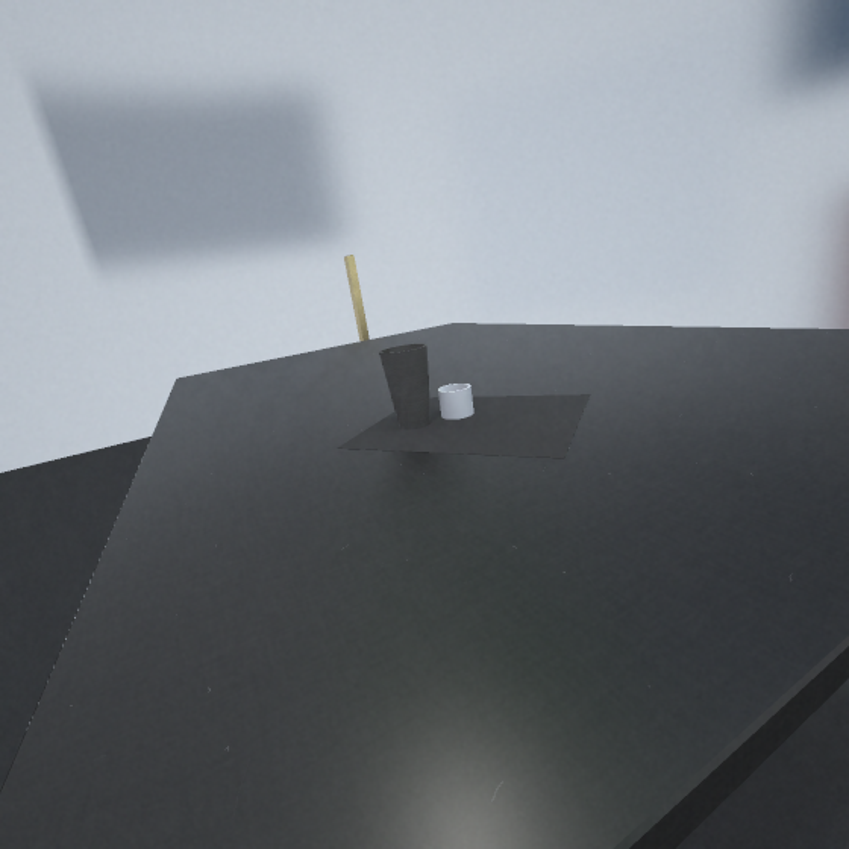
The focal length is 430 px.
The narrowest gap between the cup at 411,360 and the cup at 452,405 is 0.6 inches.
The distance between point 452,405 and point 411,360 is 3.7 inches.
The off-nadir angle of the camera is 72 deg.
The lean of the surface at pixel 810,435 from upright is 90 deg.
